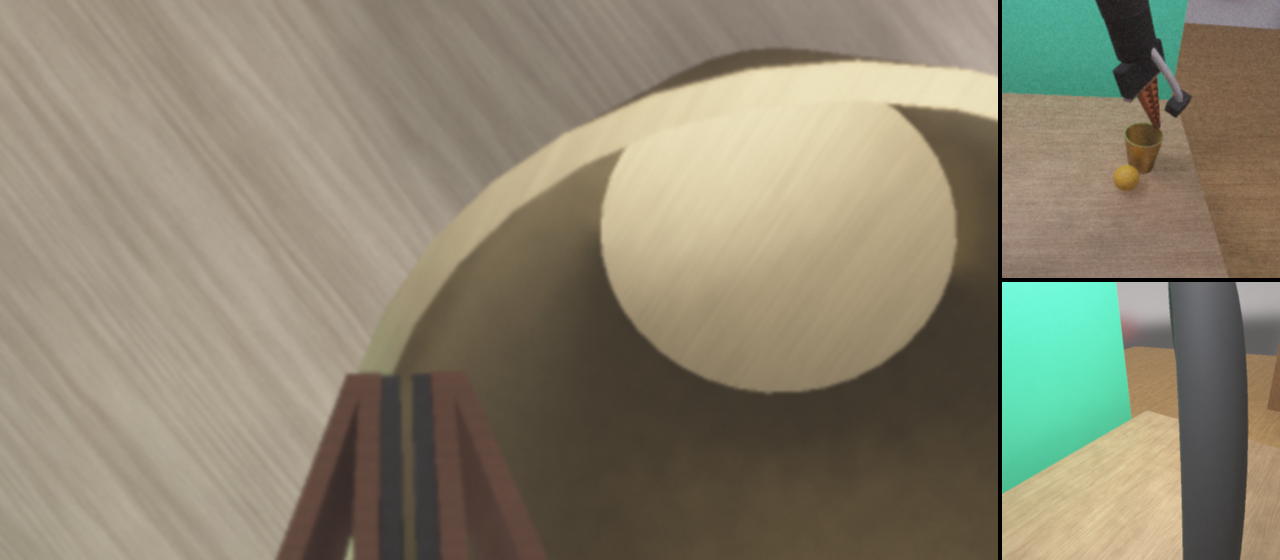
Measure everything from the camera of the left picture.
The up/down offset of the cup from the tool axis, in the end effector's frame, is 5 centimeters down.
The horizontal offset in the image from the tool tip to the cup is 7 centimeters to the right.
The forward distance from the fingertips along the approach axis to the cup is 6 centimeters.
